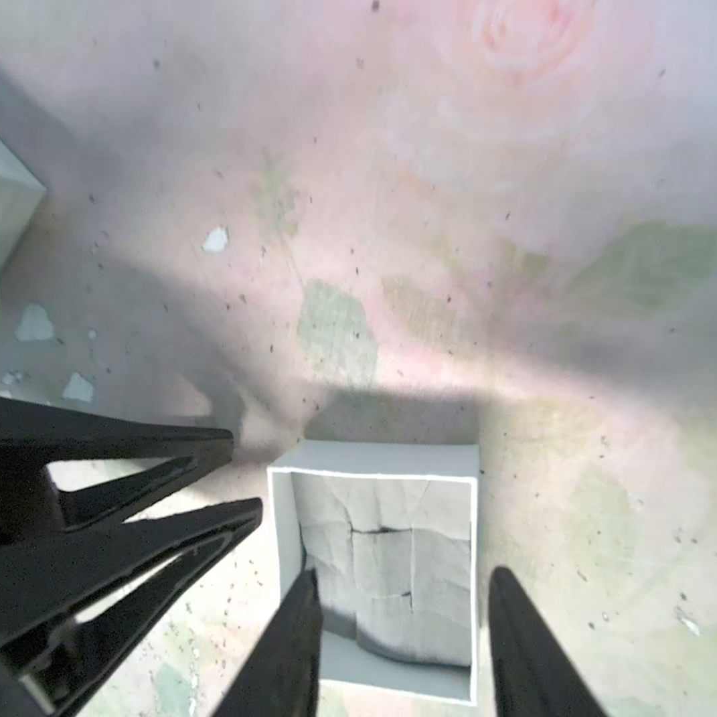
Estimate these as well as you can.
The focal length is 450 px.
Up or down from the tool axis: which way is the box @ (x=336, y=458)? down
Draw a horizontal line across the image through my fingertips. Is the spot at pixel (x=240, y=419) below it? no
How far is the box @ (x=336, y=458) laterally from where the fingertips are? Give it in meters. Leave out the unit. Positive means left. 0.022
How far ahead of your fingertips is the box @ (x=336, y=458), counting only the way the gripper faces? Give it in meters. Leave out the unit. 0.067
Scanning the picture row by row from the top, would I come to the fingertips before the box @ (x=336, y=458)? no
